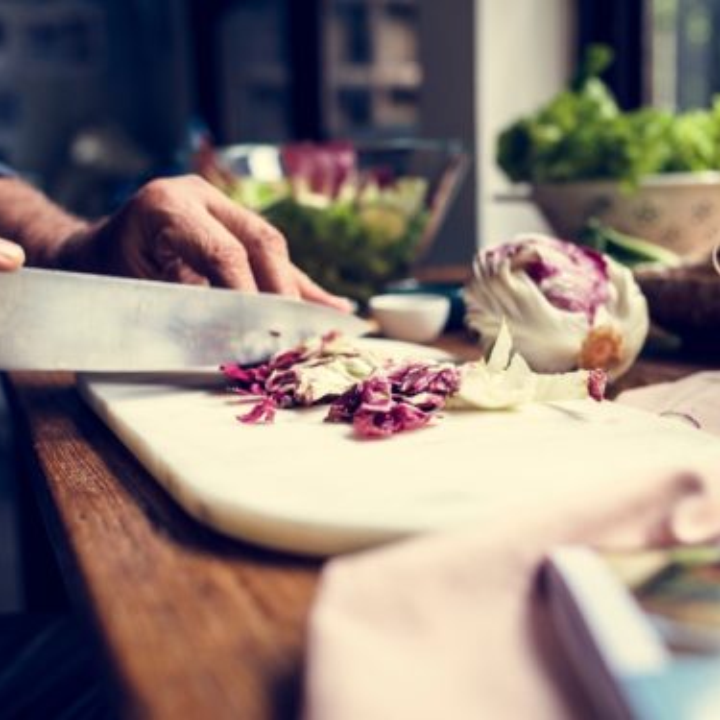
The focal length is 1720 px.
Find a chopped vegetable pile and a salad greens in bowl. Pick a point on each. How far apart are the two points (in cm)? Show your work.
Chopped vegetable pile: at (396, 386), depth ≈ 99.9 cm
Salad greens in bowl: at (649, 164), depth ≈ 157.2 cm
Offset in the image plane ≈ 30.0 cm
Depth offset = 157.2 - 99.9 = 57.3 cm
Total distance = sqrt(offset in the image plane^2 + depth offset^2) = sqrt(30.0^2 + 57.3^2) = 64.7 cm
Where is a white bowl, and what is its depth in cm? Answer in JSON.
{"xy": [653, 208], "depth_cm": 158.4}
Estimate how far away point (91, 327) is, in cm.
109.0
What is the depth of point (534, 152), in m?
1.649
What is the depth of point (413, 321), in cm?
130.0
